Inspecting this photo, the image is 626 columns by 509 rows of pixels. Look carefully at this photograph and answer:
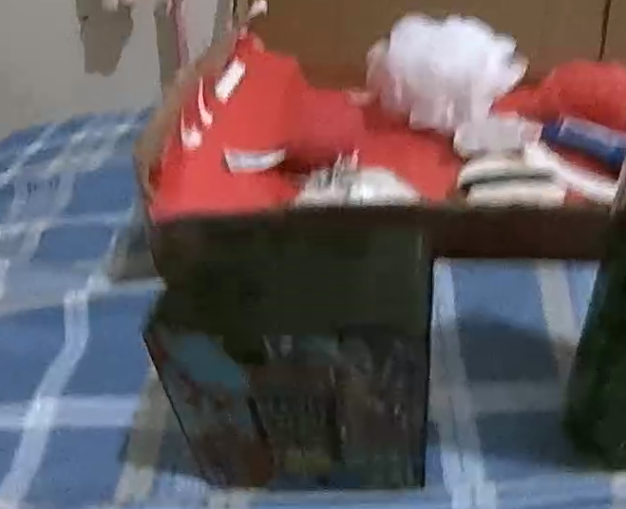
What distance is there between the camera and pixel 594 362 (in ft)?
0.498

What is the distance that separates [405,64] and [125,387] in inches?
9.91

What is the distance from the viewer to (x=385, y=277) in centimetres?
13.7

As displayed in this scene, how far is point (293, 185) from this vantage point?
31.2cm

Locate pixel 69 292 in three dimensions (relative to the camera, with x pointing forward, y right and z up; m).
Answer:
(0.255, -0.114, -0.013)

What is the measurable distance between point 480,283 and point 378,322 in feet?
0.358

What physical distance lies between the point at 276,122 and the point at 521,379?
23.2 centimetres

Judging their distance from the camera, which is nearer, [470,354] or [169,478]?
[169,478]

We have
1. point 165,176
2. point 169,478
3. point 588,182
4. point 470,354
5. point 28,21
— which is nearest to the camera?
point 169,478

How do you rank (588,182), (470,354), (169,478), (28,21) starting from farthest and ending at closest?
(28,21), (588,182), (470,354), (169,478)

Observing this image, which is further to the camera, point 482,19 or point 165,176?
point 482,19

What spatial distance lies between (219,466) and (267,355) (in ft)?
0.166

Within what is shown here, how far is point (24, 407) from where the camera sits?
20.0cm

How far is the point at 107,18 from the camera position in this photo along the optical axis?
123.2 centimetres

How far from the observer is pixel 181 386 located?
0.463ft

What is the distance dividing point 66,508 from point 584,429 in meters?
0.166

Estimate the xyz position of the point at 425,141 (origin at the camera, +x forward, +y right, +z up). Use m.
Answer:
(0.353, 0.067, 0.070)

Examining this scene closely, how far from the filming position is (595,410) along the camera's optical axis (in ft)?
0.506

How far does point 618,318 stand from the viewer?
0.137 metres

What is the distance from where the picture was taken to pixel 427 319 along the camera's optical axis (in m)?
0.124

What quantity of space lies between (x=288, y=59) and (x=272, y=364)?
35.8 centimetres

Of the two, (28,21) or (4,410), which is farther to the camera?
(28,21)

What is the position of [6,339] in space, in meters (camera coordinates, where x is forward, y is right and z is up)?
(0.235, -0.140, -0.030)
